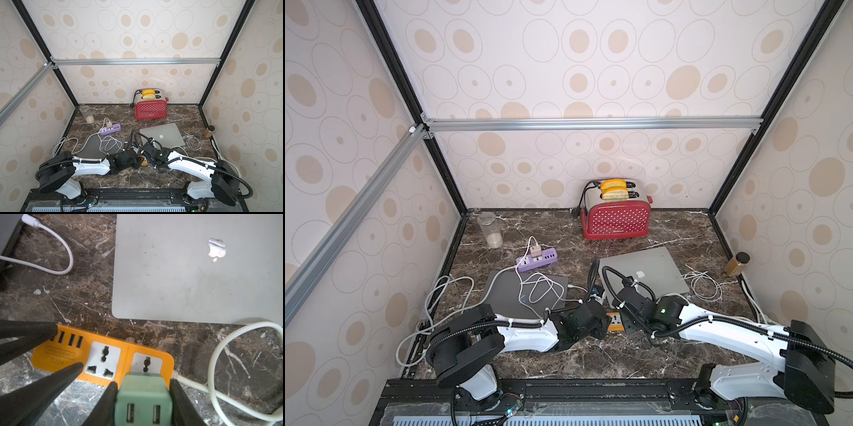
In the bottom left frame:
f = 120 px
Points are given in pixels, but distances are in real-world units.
The spot at pixel column 282, row 405 lies at a distance from the spot at pixel column 109, row 250 of about 355 mm.
The pale green charger block at pixel column 143, row 390 lies at a distance from the spot at pixel column 154, row 371 of about 50 mm.
The spot at pixel column 136, row 317 lies at a distance from the orange power strip at pixel column 42, row 355 of about 115 mm.
The spot at pixel column 240, row 239 lies at a distance from the spot at pixel column 251, row 257 of about 31 mm.
As far as I can tell, the pale green charger block at pixel column 143, row 390 is 86 mm from the camera.
Seen from the camera, the spot at pixel column 240, row 239 lies at a depth of 182 mm.
The distance between the lens and the orange power strip at pixel column 42, row 355 is 134 mm.
